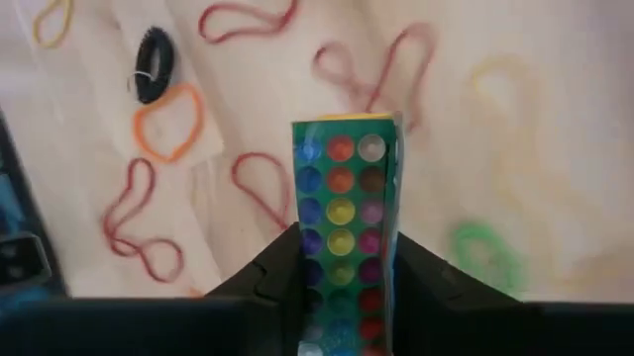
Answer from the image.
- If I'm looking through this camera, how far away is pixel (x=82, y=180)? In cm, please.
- 28.0 centimetres
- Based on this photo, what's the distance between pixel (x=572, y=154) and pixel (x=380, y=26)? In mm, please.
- 145 millimetres
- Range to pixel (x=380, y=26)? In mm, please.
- 217 millimetres
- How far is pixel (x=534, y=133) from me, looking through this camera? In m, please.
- 0.198 metres
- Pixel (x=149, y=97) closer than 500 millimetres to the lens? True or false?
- true
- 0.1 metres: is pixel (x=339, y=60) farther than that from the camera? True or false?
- true
